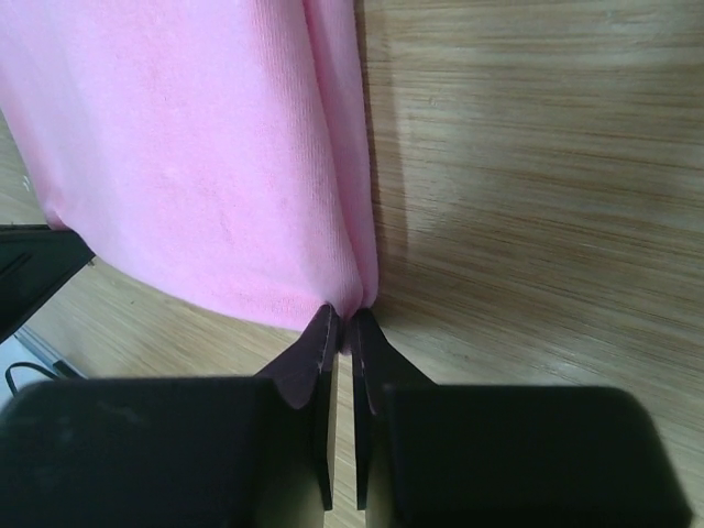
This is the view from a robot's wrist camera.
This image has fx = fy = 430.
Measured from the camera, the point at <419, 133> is 11 cm away.
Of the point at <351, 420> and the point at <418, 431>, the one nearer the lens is the point at <418, 431>.
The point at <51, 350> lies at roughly 56 cm from the camera.
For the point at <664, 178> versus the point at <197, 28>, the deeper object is the point at <197, 28>.
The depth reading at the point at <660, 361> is 10 cm.
